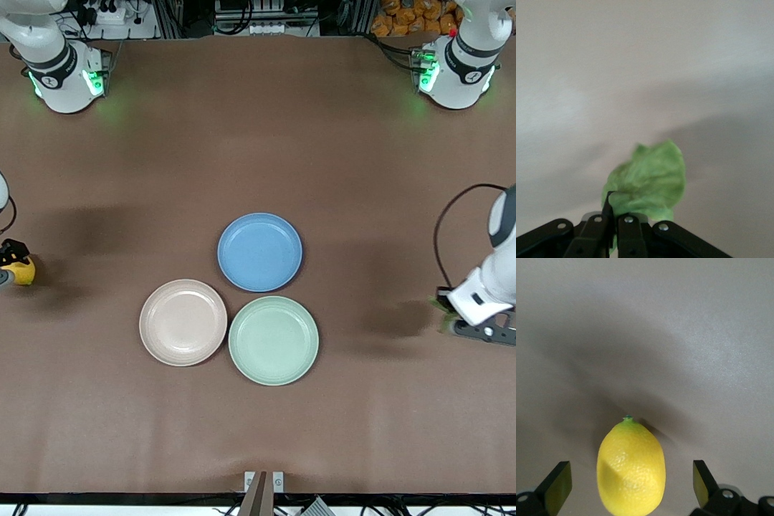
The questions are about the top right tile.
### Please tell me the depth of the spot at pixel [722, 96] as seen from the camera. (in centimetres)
Close to 24.1 centimetres.

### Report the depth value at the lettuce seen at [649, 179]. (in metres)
0.153 metres from the camera.

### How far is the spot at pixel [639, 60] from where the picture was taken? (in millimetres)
The camera is 230 millimetres from the spot at pixel [639, 60].

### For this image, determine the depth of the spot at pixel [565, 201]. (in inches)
Approximately 9.7 inches.

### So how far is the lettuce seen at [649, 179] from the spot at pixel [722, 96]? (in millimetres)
My estimate is 143 millimetres.

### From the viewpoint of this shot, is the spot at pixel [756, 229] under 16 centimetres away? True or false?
False

